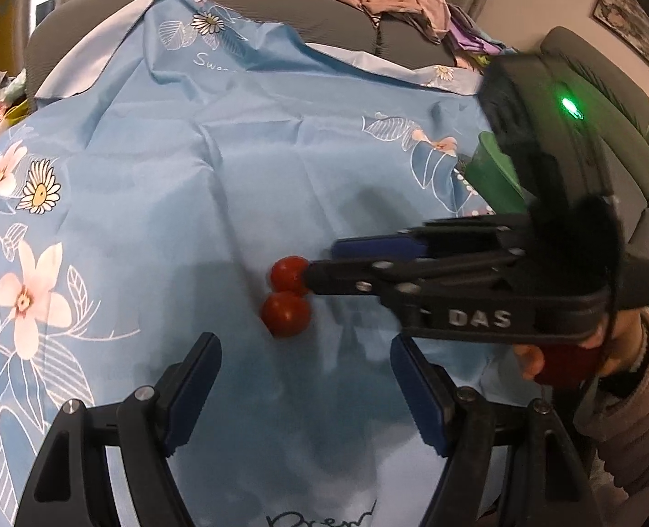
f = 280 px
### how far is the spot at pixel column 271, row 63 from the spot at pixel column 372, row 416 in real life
55.7 centimeters

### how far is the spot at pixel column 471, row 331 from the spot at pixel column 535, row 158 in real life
7.1 centimeters

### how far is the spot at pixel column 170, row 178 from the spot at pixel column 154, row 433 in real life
17.8 centimeters

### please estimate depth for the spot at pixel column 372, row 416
14.4 centimeters

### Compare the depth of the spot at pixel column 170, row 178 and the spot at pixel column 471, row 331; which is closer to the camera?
the spot at pixel column 471, row 331

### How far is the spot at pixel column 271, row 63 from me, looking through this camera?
42.1 centimeters

